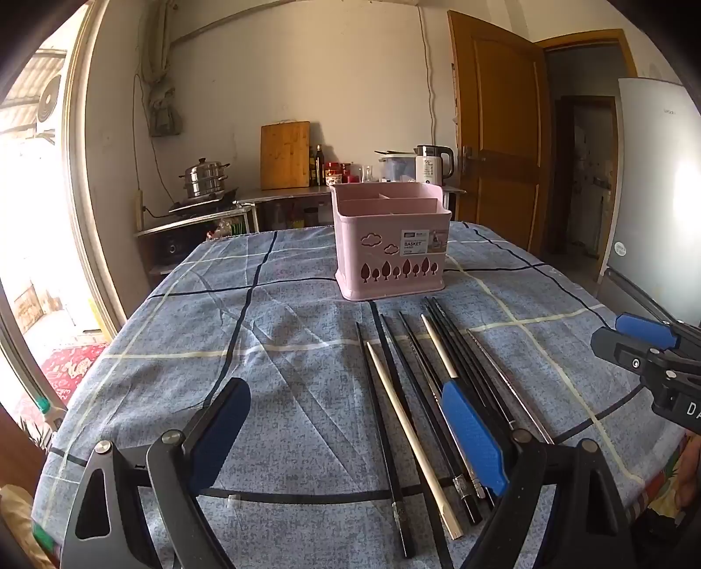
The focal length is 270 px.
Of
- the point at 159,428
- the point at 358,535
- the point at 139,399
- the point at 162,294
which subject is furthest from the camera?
the point at 162,294

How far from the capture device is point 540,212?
4.810 feet

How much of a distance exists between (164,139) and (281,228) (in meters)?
1.107

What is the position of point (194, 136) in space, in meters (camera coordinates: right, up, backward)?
(-1.017, 1.131, -1.316)

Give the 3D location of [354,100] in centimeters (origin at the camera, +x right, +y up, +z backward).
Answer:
(4.6, 131.4, -135.0)

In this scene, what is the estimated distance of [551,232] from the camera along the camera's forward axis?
2369 mm

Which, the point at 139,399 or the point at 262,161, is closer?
the point at 139,399

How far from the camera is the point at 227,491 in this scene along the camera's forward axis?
13.6 cm

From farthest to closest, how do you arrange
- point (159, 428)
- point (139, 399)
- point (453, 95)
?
point (453, 95)
point (139, 399)
point (159, 428)

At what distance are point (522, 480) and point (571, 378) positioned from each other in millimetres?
235

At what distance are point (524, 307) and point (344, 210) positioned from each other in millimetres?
274

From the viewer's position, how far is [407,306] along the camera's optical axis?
32.8cm

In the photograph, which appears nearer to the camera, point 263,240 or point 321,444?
point 321,444

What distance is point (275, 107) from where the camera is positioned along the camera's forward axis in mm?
1322

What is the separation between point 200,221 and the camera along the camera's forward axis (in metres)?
1.181

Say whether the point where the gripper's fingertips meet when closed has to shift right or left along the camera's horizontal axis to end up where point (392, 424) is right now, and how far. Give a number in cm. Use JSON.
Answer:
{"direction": "right", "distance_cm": 3.4}

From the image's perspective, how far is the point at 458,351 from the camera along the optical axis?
0.251 metres

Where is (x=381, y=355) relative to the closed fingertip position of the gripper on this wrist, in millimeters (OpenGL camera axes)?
(33, -12, -127)

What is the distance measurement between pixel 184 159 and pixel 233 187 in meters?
0.445

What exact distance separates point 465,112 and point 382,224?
144.1cm

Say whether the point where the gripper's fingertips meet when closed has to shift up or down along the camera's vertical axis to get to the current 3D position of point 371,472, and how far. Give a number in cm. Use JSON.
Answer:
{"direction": "down", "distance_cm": 7.6}

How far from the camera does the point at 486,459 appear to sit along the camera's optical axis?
0.066 m

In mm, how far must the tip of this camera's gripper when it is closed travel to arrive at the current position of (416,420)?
97

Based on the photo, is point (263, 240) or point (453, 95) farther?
point (453, 95)

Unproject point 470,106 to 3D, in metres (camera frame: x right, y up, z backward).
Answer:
(0.704, 1.144, -1.103)

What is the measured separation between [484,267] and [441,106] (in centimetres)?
167.1

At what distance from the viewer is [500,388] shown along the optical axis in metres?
0.207
